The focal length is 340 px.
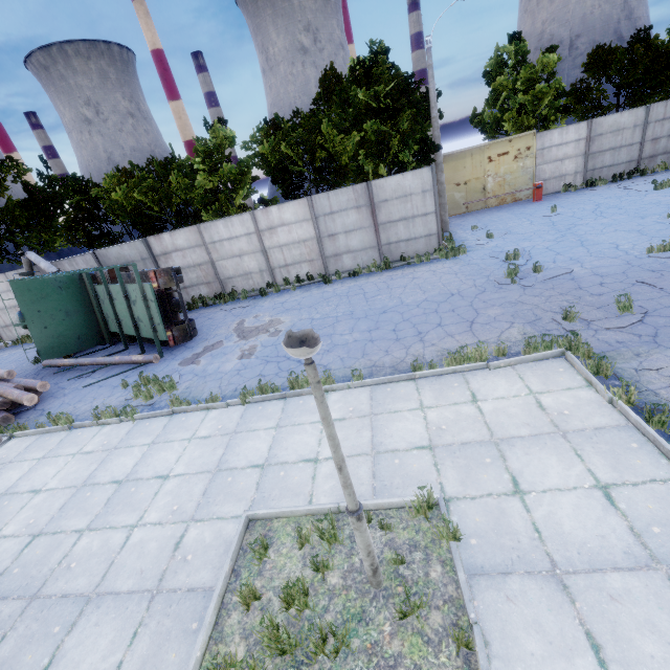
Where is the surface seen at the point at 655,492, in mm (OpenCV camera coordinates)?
(3996, 1962, 4172)

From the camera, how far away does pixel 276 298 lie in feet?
50.0

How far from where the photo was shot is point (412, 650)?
3.38 metres

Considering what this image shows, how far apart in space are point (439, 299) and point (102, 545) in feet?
33.2

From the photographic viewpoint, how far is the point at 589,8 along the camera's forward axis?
65.4 metres

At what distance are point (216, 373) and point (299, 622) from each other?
720 centimetres

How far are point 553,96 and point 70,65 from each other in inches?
4038

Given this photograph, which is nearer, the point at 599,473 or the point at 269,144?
the point at 599,473

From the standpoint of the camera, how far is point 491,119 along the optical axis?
105ft

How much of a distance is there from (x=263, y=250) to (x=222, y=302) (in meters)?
3.21

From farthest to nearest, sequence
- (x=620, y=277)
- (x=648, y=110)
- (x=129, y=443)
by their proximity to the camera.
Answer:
(x=648, y=110) → (x=620, y=277) → (x=129, y=443)

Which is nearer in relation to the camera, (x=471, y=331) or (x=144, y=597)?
(x=144, y=597)

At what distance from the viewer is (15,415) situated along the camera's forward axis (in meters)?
10.6

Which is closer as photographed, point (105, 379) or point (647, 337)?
point (647, 337)

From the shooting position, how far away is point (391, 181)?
1456cm

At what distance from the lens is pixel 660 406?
5.20 meters

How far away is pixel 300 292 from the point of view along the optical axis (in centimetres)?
1523

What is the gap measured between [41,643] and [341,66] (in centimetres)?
9684

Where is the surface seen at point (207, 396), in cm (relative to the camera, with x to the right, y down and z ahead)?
(-336, 162, 884)

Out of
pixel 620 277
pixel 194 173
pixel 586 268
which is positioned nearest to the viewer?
pixel 620 277

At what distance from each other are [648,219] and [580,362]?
450 inches

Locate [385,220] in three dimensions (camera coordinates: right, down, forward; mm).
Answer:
(2318, -5234, 15297)

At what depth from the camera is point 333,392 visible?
7.70m
